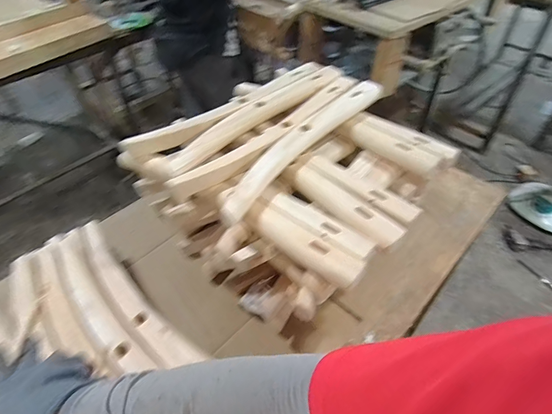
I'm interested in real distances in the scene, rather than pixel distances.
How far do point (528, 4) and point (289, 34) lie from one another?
1295 mm

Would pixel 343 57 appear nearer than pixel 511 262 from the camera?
Yes

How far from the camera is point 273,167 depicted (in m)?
0.59

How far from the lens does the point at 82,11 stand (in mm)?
1476

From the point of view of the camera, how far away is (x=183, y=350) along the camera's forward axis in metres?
0.50

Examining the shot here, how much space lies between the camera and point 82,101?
2.32 metres

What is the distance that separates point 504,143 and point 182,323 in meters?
2.48

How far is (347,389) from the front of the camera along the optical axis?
0.22m

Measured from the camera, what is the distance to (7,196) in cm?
203.2

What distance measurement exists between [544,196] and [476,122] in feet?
2.46

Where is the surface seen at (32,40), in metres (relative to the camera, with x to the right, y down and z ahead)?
(-0.873, -0.596, 1.299)

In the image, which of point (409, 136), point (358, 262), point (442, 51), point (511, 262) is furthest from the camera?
point (511, 262)

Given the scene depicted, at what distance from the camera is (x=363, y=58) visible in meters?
1.26

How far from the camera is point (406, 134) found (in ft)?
2.19

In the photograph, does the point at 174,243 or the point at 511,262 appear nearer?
the point at 174,243

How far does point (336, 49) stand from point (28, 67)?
1.12m

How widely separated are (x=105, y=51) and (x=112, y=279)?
1.49 meters

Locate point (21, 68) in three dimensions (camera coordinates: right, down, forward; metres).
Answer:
(-0.906, -0.493, 1.292)

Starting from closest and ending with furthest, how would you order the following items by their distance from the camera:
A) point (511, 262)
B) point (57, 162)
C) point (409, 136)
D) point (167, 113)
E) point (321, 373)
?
point (321, 373), point (409, 136), point (511, 262), point (57, 162), point (167, 113)

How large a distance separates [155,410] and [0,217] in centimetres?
214.1

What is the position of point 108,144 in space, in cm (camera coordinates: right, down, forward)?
(-102.3, -38.5, 221.5)

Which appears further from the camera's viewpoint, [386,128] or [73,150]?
[73,150]

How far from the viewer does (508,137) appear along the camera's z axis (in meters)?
2.34
